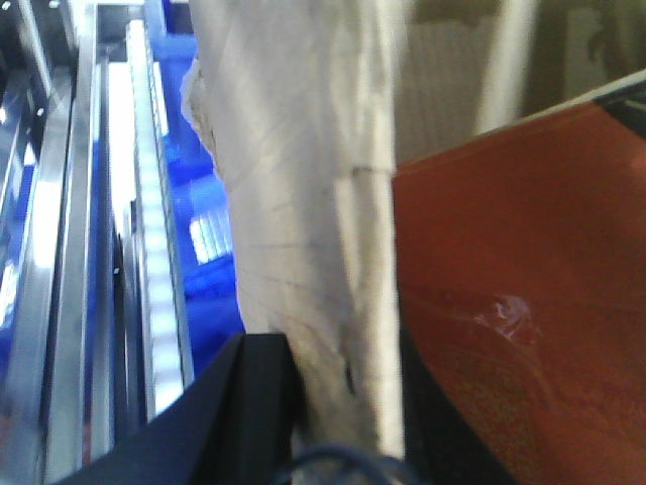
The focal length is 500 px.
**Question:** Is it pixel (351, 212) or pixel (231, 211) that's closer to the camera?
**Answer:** pixel (351, 212)

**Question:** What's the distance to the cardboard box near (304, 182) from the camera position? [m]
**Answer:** 0.093

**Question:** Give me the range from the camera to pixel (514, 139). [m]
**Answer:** 0.151

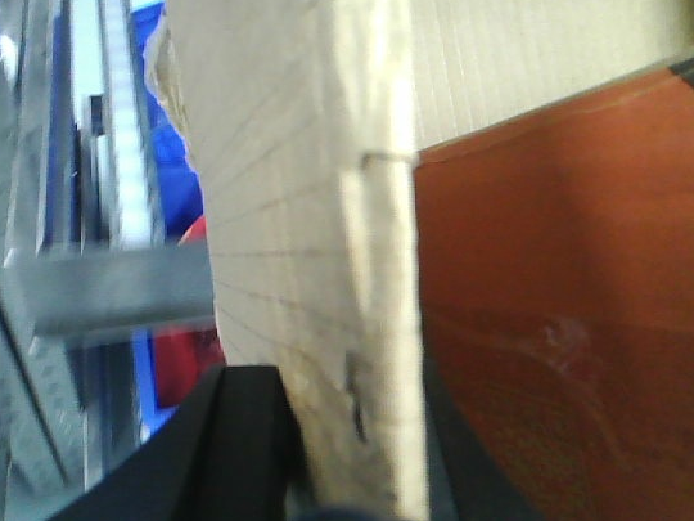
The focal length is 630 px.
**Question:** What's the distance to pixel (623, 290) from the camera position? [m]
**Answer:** 0.141

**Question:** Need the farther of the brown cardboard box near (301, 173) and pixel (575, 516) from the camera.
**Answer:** pixel (575, 516)

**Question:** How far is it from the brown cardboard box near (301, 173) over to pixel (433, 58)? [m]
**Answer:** 0.219

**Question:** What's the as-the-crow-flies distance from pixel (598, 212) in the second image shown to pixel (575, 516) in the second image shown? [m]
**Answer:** 0.084

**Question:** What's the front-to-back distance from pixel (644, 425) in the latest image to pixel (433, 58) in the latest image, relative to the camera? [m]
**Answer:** 0.139

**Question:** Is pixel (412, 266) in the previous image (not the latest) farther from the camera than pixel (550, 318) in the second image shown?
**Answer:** Yes

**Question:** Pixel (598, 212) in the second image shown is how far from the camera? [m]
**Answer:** 0.144

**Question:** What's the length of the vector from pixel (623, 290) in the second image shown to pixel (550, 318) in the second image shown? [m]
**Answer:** 0.028

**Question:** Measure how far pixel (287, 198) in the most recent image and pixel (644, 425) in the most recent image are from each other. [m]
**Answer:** 0.100

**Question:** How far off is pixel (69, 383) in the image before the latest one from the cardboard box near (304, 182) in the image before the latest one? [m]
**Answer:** 0.366

